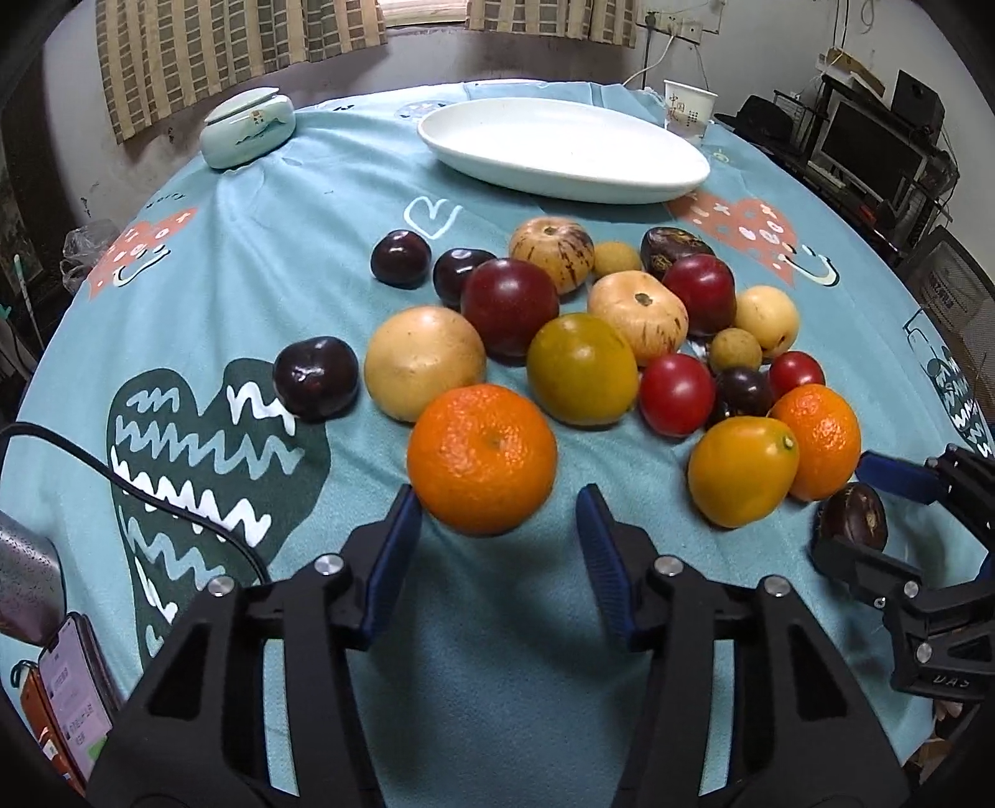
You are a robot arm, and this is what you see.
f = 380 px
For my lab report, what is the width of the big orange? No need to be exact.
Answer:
~4 cm
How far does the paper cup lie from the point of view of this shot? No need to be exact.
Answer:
~33 cm
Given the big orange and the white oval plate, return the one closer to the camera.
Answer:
The big orange
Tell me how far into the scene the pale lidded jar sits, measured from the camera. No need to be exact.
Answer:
~30 cm
